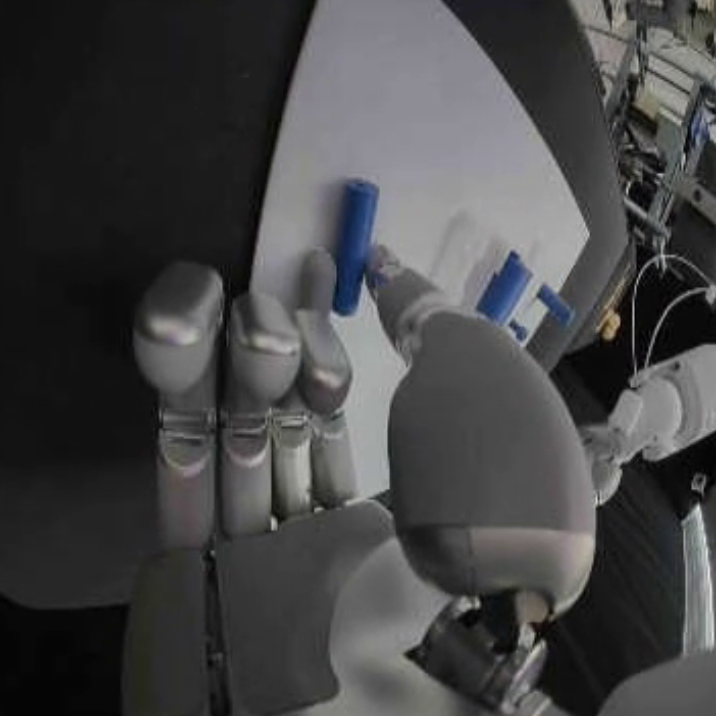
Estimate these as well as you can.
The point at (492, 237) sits 6.7 in from the camera.
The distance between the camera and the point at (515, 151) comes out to 5.3 in.
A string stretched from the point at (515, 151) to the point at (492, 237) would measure 2.0 in.
